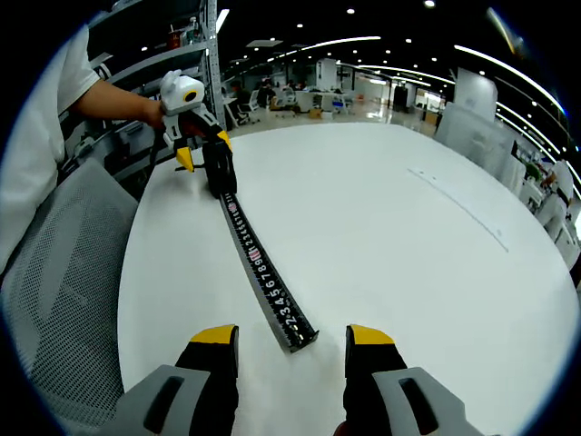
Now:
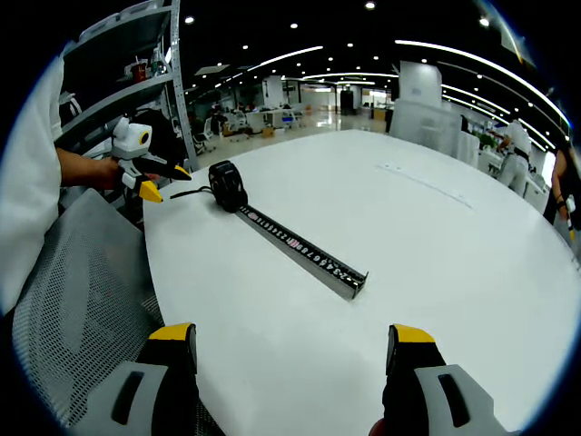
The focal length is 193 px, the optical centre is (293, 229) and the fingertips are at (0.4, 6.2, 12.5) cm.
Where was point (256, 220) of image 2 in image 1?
[233, 213]
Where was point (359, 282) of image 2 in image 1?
[307, 336]
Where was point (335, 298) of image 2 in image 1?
[273, 341]
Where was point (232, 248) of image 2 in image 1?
[197, 241]
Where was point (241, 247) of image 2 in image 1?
[205, 242]
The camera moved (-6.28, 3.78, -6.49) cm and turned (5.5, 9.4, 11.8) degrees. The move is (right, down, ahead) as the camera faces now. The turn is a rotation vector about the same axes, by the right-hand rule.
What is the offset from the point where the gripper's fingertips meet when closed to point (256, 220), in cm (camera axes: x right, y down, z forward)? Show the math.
Same point in image 1: (233, 213)
Lens distortion: small
Corrected for the turn = (233, 213) rotated by (-5.5, -9.4, -11.8) degrees = (196, 248)
Parallax in x = 196 - 256 = -60 px
Pixels from centre = 196 - 293 = -97 px
Depth = (focal length · move right - pixels from centre · move ahead) / parallax = (193 · (-6.28) - (-97) · (-6.49)) / (-60) = (-1212.04 - 629.53) / (-60) = -1841.57 / (-60) = 30.7 cm
Right of the camera = (x - centre x) · depth / focal length = (256 - 293) · 30.7 / 193 = -5.9 cm
Down from the camera = (y - centre y) · depth / focal length = (220 - 229) · 30.7 / 193 = -1.4 cm
From the fingertips = (right, down, depth) - fingertips = (-5.9, -1.4, 30.7) - (0.4, 6.2, 12.5) = (-6.3, -7.6, 18.2) cm
Would the fingertips close on that exact spot? no
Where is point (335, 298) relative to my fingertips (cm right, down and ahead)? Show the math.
Same point in image 1: (273, 341)
Lens distortion: too large to triangulate
Depth by eye ≈ 18.0 cm
Right of the camera ≈ 4.1 cm
Down from the camera ≈ 6.8 cm
From the fingertips = (right, down, depth) - fingertips = (4.1, 6.8, 18.0) - (0.4, 6.2, 12.5) = (3.7, 0.6, 5.5) cm
Would the fingertips close on that exact spot? no
